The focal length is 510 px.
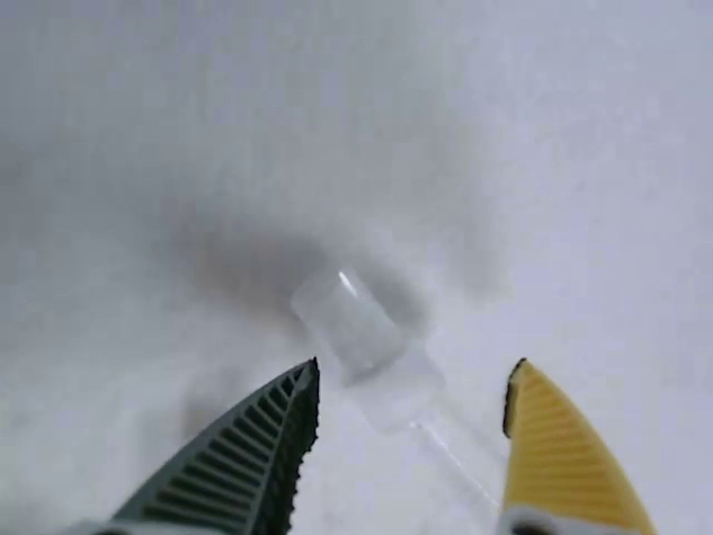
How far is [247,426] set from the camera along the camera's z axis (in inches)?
3.79

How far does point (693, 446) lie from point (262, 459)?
192 millimetres

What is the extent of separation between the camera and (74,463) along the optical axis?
14.5 cm

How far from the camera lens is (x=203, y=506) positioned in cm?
8.1

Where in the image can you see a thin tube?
(362,336)

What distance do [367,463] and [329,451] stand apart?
0.01m

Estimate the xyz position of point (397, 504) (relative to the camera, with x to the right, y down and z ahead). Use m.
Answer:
(0.017, 0.081, 0.172)

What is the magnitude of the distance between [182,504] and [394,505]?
0.362 feet

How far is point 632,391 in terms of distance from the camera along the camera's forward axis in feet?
0.63

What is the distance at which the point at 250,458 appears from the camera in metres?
0.09

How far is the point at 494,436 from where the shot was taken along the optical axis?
179mm

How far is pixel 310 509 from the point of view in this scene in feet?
0.54

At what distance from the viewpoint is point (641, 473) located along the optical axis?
0.651 ft

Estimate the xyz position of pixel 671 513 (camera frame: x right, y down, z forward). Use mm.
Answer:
(133, 102, 205)
